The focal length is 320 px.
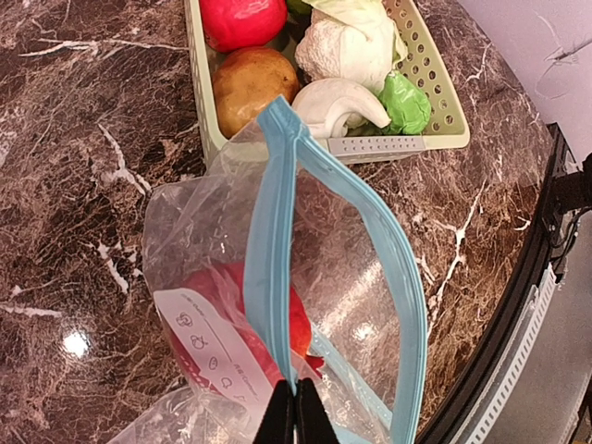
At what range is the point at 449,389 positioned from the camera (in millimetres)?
280

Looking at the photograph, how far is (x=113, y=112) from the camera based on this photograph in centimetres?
21.3

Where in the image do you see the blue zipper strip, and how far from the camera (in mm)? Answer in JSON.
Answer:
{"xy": [271, 259], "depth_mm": 81}

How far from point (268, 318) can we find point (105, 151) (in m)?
0.20

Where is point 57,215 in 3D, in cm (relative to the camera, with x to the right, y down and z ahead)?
(-16.7, -0.5, 18.8)

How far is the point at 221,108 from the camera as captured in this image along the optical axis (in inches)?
7.48

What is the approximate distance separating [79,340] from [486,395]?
429 millimetres

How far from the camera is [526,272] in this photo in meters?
0.36

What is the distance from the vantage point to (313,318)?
23.8 centimetres

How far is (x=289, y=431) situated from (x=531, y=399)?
512 mm

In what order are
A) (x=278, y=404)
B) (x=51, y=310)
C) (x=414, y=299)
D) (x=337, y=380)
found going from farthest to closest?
1. (x=337, y=380)
2. (x=51, y=310)
3. (x=414, y=299)
4. (x=278, y=404)

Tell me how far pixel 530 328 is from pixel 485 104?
0.34 m

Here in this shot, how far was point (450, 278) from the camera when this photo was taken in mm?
300

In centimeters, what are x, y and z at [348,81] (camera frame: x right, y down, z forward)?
(3.8, -9.0, 18.7)

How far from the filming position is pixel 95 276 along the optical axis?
193mm

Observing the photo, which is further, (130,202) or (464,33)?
(464,33)

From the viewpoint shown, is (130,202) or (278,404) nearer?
(278,404)

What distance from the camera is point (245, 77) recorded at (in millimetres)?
191
